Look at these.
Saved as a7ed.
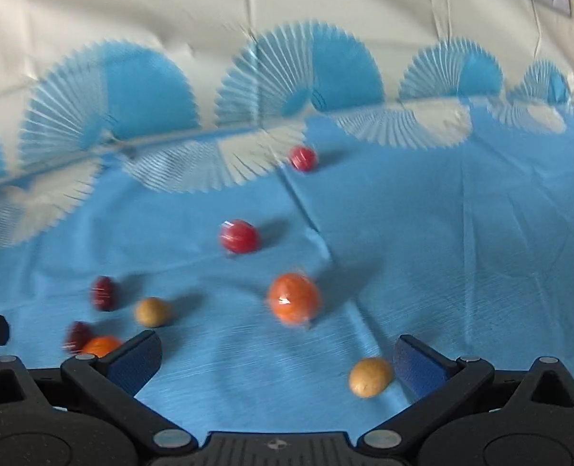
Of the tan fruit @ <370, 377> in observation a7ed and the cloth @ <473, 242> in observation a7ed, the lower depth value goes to the tan fruit.
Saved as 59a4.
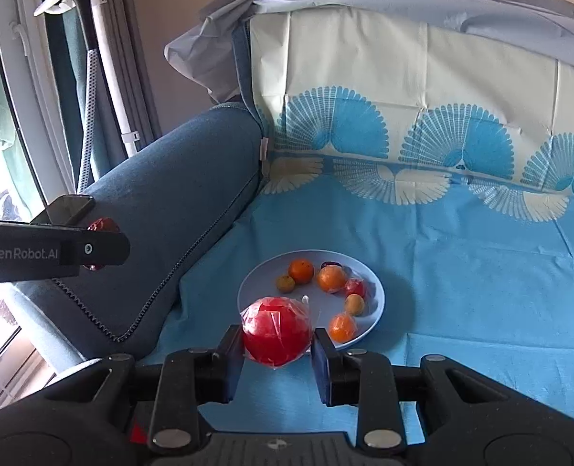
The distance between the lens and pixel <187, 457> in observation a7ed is 5.0 cm.
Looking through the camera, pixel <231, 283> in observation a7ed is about 29.1 cm away.
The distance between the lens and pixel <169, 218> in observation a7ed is 36.3 cm.
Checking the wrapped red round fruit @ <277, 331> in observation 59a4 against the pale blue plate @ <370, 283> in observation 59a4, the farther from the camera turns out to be the pale blue plate.
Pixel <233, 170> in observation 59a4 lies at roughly 69.0 cm from the camera.
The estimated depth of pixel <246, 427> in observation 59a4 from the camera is 33.8 cm.
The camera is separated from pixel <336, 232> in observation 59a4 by 62.7 cm.
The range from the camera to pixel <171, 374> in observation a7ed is 22.9 cm.
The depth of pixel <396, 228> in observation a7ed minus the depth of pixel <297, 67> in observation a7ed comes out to -14.9 cm.
